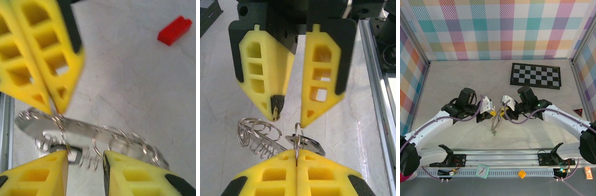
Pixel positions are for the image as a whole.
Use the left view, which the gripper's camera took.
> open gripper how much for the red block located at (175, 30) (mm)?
36 mm
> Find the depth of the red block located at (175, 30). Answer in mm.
316 mm
